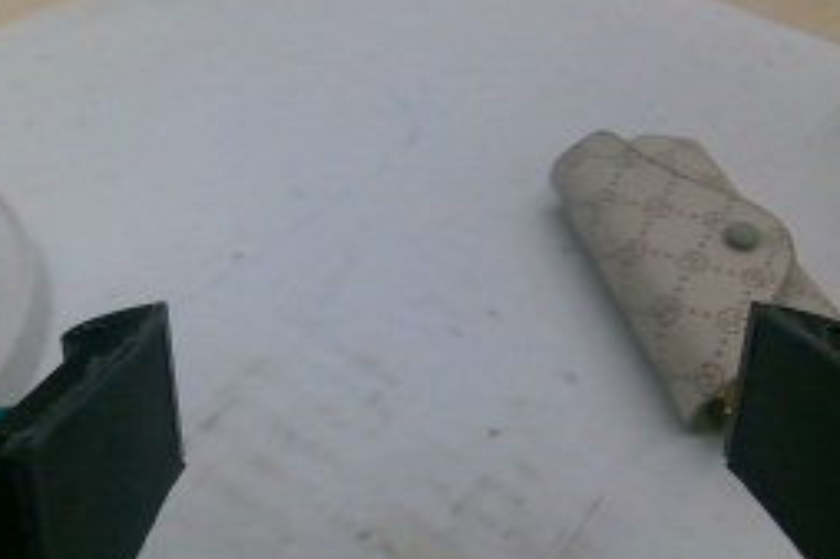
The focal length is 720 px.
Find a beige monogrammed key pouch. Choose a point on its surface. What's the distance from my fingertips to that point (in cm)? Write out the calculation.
Where the fingertips would meet: pixel (451, 385), depth ≈ 11.4 cm
Beige monogrammed key pouch: pixel (689, 246), depth ≈ 21.3 cm
Ahead = object depth - fingertip depth = 21.3 - 11.4 = 9.9 cm
Right of the fingertips ≈ 7.9 cm
Down from the fingertips ≈ -3.5 cm
Straight-line distance = √(ahead² + right² + down²) = √(9.9² + 7.9² + (-3.5)²) = 13.1 cm
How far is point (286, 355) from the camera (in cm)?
21.8
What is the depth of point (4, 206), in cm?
23.9
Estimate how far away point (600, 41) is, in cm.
35.0
